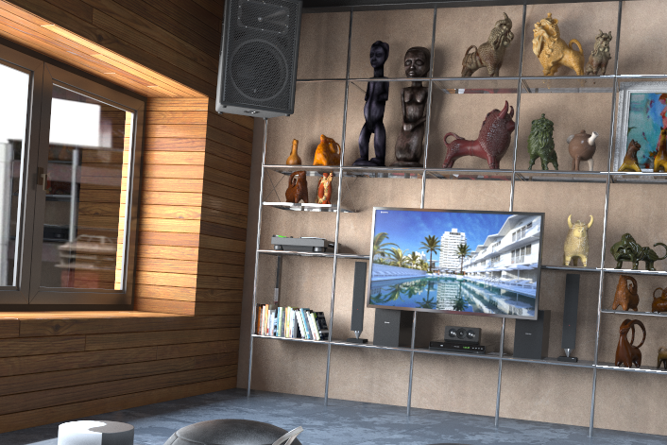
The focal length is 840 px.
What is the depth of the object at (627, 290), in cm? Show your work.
Endpoints: (625, 274), (625, 311)
Real span ≈ 21.9 cm
Span in the image = 311 − 274 = 37 px
Distance from the camera = focal length × real span ÷ span in the image = 840 × 21.9 ÷ 37 = 497.2 cm
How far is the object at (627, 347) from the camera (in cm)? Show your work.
Endpoints: (635, 319), (627, 367)
Real span ≈ 29.3 cm
Span in the image = √((635 − 627)² + (367 − 319)²) = 49 px
Distance from the camera = focal length × real span ÷ span in the image = 840 × 29.3 ÷ 49 = 502.3 cm
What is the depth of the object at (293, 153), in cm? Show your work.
Endpoints: (294, 139), (294, 165)
Real span ≈ 17.9 cm
Span in the image = 165 − 139 = 26 px
Distance from the camera = focal length × real span ÷ span in the image = 840 × 17.9 ÷ 26 = 578.3 cm
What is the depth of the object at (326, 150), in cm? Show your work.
Endpoints: (322, 134), (322, 165)
Real span ≈ 21.3 cm
Span in the image = 165 − 134 = 31 px
Distance from the camera = focal length × real span ÷ span in the image = 840 × 21.3 ÷ 31 = 577.2 cm
